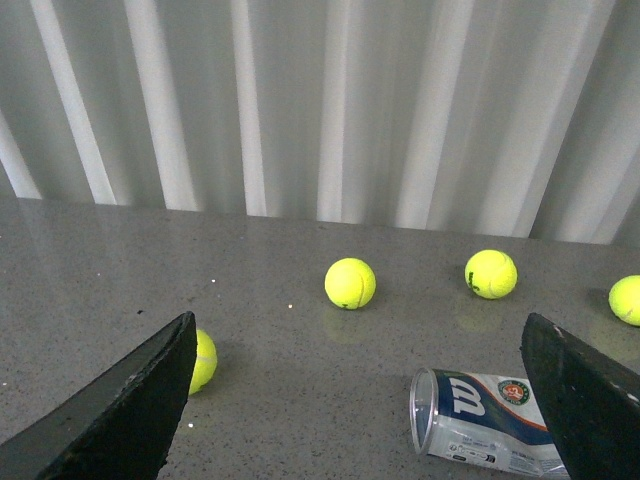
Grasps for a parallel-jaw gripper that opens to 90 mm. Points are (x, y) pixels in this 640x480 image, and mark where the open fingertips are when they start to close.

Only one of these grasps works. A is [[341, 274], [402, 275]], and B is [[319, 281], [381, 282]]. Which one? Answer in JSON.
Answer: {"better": "B", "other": "finger_hits_object"}

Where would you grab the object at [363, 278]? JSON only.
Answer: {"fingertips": [[319, 278], [382, 290]]}

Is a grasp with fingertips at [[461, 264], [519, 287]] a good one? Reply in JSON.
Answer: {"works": true}

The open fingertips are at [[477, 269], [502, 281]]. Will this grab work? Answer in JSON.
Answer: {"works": false, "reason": "too_narrow"}

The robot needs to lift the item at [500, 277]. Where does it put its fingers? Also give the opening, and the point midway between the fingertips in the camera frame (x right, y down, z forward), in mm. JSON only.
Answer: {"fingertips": [[463, 264], [517, 286]], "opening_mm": 81, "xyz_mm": [248, 42, 580]}

